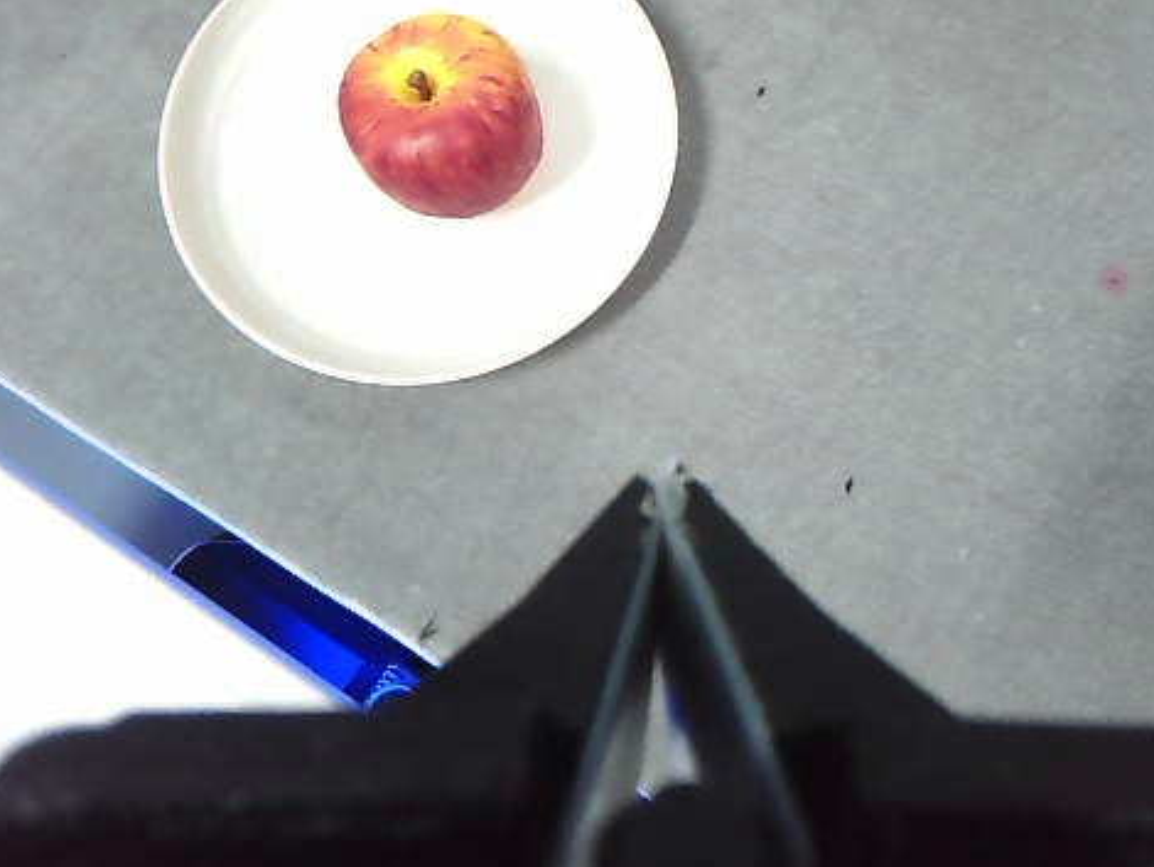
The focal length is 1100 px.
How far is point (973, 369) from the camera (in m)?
0.426
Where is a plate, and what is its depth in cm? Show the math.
Position in the image: (357, 288)
Edge pixels: (160, 146), (676, 146)
Size in the image = 676 - 160 = 516 px
True size ≈ 20.1 cm
Distance = focal length · true size / size in the image = 1100 · 20.1 / 516 = 42.8 cm
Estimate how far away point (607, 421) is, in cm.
42.4
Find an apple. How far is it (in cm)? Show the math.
Position in the image: (440, 116)
Edge pixels: (386, 30), (500, 202)
Size in the image = √((500 - 386)² + (202 - 30)²) = 206 px
True size ≈ 7.4 cm
Distance = focal length · true size / size in the image = 1100 · 7.4 / 206 = 39.5 cm
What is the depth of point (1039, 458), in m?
0.416
